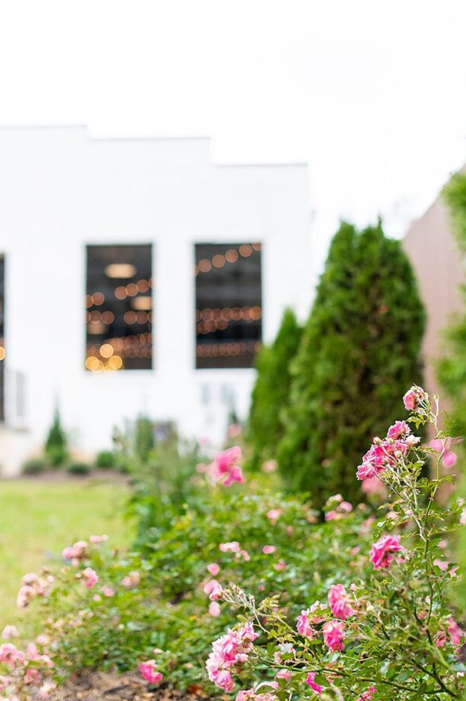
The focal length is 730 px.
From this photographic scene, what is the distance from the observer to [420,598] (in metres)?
2.13

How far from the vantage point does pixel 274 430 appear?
25.2 feet

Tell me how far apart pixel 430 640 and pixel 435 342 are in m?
4.38

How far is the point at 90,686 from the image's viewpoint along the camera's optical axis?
8.93ft

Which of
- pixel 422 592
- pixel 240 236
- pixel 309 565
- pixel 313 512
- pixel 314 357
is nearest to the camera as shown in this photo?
pixel 422 592

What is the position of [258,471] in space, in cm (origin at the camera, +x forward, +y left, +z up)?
(744, -26, -123)

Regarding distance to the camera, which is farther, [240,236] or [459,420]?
[240,236]

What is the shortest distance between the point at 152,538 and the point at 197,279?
1388 centimetres

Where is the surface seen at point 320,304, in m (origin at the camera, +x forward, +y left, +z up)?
(4.82, -0.58, 0.30)

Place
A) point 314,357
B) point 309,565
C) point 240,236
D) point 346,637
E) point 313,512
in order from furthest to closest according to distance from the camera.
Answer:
point 240,236, point 314,357, point 313,512, point 309,565, point 346,637

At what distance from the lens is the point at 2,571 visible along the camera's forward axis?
5.28 meters

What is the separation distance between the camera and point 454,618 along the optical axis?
2.21m

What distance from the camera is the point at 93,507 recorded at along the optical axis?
9.31 meters

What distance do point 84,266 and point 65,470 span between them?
4.96 m

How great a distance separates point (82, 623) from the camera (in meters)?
2.83

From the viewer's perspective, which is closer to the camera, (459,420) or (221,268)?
(459,420)

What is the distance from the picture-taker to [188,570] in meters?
3.04

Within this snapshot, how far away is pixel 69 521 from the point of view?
26.1 ft

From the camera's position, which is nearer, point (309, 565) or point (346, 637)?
point (346, 637)

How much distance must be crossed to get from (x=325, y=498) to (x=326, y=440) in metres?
0.35

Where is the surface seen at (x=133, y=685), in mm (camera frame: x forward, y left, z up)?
(2692, 371, -1249)

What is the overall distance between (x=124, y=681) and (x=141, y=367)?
14.7m

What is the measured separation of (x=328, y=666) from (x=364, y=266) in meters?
3.22
